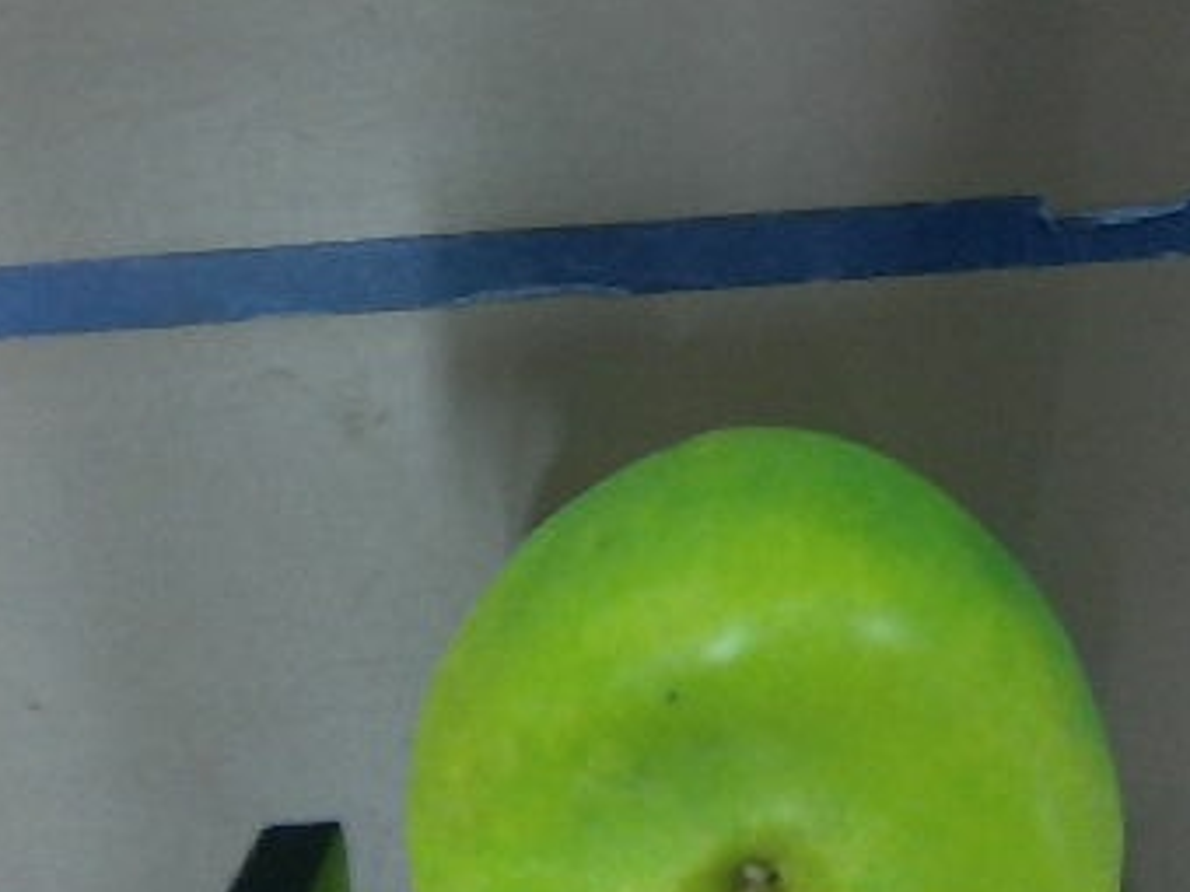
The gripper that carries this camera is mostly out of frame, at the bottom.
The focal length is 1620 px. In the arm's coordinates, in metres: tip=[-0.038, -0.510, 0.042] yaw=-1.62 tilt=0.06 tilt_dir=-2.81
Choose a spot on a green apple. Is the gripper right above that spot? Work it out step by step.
Green apple: pixel (764, 813)
Spot straight below the gripper: (835, 850)
Gap right in the image ~ -0.006 m
Gap up in the image ~ 0.006 m
Image right, in the arm's axes = (cos(yaw), sin(yaw)) = (cos(-1.62), sin(-1.62)) = (-0.049, -0.999)
Image up, in the arm's axes = (-sin(yaw), cos(yaw)) = (0.999, -0.049)
Move = gap right * image right + gap up * image up = -0.006 * (-0.049, -0.999) + 0.006 * (0.999, -0.049) = (0.006, 0.006) m
New position = tip + move = (-0.038, -0.510) + (0.006, 0.006) = (-0.032, -0.504) m
Distance to move = sqrt(0.006**2 + 0.006**2) = 0.008 m
Lined up (within 0.02 m)? 0.008 < 0.02, so yes
